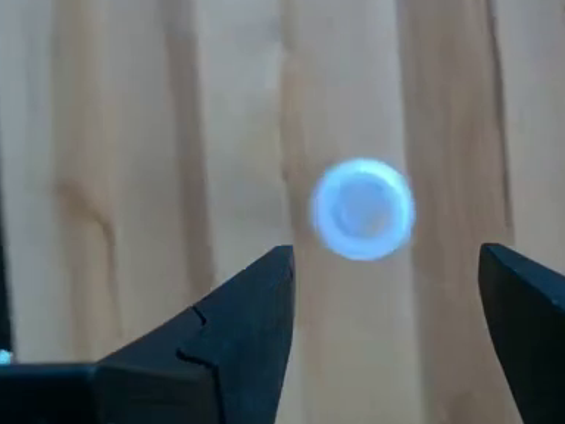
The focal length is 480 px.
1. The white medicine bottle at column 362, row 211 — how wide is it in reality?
45 millimeters
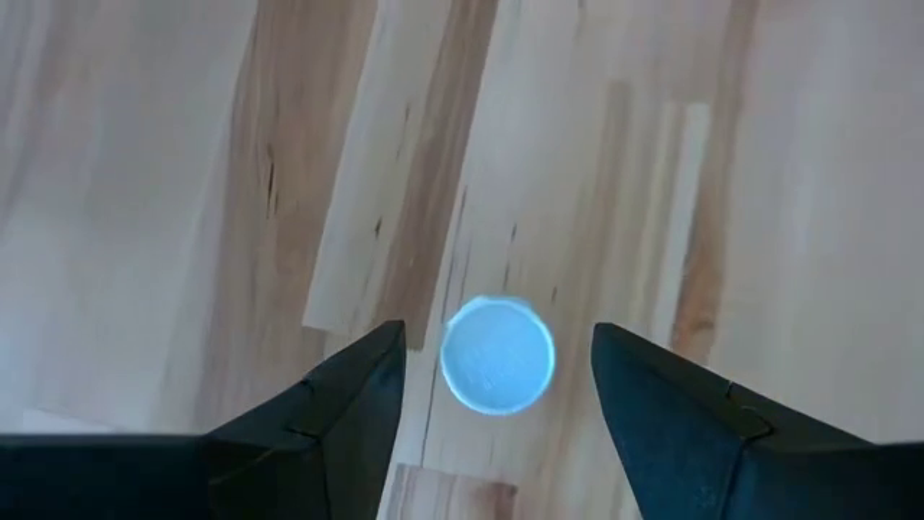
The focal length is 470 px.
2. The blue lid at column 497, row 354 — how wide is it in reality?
27 millimeters
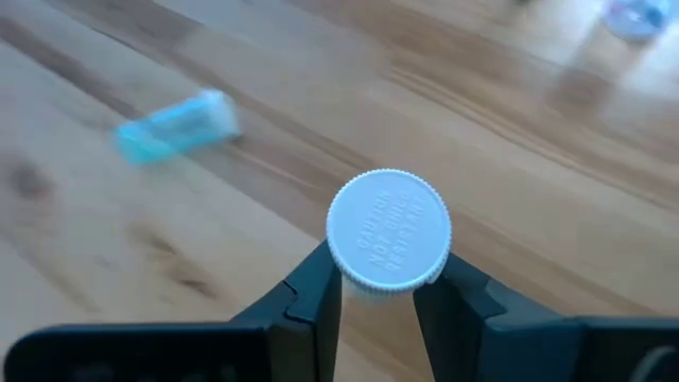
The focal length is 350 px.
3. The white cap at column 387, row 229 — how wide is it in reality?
26 millimeters
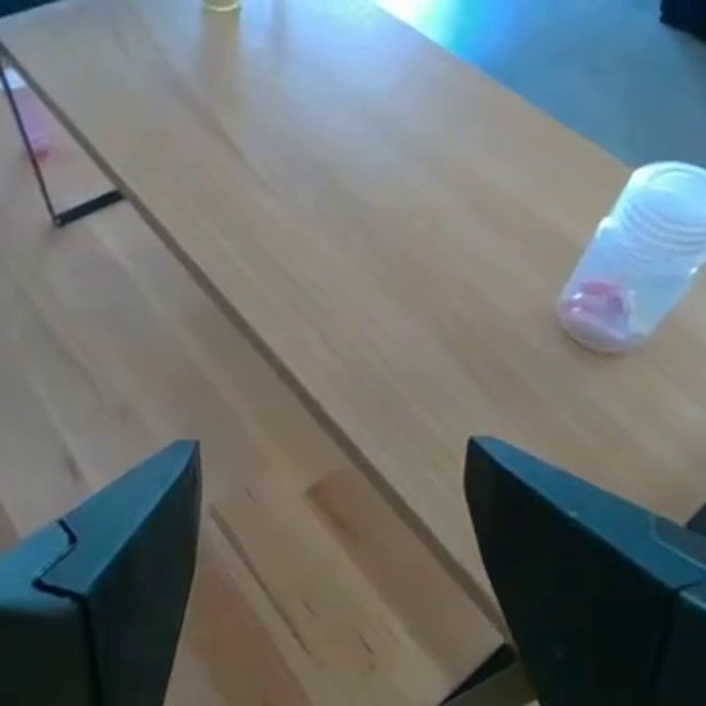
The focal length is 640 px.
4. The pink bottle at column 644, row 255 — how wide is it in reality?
34 millimeters
